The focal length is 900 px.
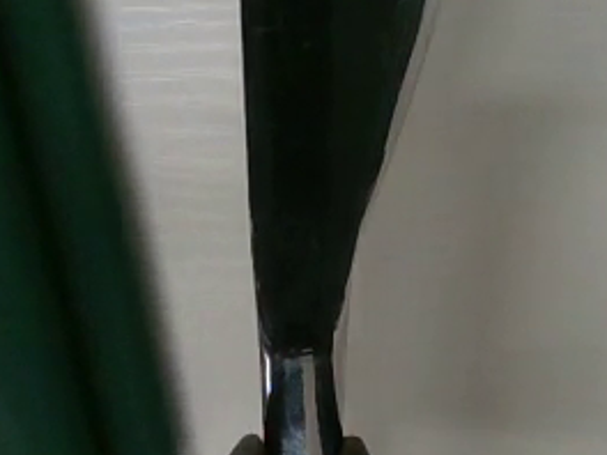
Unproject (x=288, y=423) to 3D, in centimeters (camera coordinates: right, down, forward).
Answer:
(-0.2, 3.0, 13.6)

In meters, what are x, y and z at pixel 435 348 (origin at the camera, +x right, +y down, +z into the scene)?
(0.025, 0.023, 0.172)

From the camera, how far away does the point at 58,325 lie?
0.542 ft

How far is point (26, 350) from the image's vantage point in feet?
0.559

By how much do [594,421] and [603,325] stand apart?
25mm

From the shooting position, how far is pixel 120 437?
183mm

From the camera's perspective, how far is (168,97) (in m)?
0.149

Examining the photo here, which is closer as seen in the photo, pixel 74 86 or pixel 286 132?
pixel 286 132

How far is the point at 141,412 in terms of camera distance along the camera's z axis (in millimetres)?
181

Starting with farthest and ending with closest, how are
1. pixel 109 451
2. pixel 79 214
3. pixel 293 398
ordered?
1. pixel 109 451
2. pixel 79 214
3. pixel 293 398

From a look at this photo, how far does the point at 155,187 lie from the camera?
15.8cm

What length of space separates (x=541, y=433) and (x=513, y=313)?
0.032 metres

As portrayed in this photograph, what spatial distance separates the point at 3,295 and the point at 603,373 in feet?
0.373

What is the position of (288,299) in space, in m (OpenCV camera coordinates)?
(-0.002, 0.010, 0.124)

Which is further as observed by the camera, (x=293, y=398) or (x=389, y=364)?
(x=389, y=364)

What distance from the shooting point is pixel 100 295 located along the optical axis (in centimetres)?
16.5

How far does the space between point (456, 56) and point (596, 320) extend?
0.189 feet

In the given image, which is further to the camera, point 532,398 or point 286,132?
point 532,398

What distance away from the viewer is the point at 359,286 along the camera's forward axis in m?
0.166

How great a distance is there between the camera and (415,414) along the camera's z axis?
18.2 centimetres

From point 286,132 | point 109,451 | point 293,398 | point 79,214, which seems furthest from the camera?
point 109,451

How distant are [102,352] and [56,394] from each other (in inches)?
0.52

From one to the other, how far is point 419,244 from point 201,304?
43 mm
